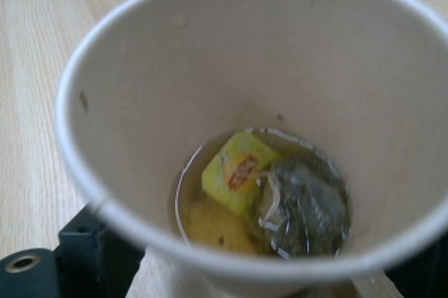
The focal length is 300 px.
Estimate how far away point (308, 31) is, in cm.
8.0
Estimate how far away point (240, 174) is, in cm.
10.4
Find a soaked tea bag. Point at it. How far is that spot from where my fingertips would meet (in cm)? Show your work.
Where the fingertips would meet: at (251, 184), depth ~ 11.2 cm
Soaked tea bag: at (302, 208), depth ~ 9.3 cm
Ahead = object depth - fingertip depth = 9.3 - 11.2 = -1.9 cm
Right of the fingertips ~ 1.4 cm
Down from the fingertips ~ 0.6 cm
Distance = sqrt(ahead**2 + right**2 + down**2) = sqrt((-1.9)**2 + 1.4**2 + 0.6**2) = 2.4 cm
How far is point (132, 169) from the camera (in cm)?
7.7
